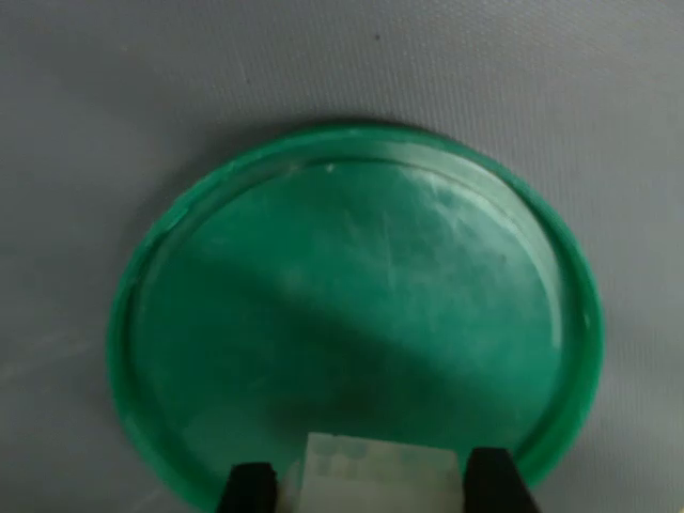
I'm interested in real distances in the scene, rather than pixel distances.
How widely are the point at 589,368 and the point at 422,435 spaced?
0.114 ft

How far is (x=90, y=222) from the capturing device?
4.58 inches

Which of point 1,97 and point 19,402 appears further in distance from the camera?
point 19,402

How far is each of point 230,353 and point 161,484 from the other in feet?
0.130

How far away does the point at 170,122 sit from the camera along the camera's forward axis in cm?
11.0

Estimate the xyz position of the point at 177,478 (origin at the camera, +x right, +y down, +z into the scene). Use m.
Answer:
(-0.033, 0.045, 0.132)

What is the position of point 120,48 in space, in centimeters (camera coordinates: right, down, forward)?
(-3.6, -3.4, 10.5)

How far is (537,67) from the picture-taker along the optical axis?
0.108 m

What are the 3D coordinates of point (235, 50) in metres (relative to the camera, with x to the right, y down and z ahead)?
(-0.017, -0.033, 0.106)

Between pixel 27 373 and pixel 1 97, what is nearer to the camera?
pixel 1 97

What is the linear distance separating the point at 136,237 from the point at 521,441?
0.279 ft

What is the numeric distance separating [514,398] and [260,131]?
71 millimetres

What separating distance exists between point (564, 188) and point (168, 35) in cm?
7.2

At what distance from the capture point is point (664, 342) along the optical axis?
12.8 cm

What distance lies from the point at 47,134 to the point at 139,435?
59 mm

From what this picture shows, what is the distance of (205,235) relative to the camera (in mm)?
114

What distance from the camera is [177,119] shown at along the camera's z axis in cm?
11.0

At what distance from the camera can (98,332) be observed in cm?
12.5

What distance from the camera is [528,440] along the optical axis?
5.21 inches

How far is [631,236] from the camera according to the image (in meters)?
0.119
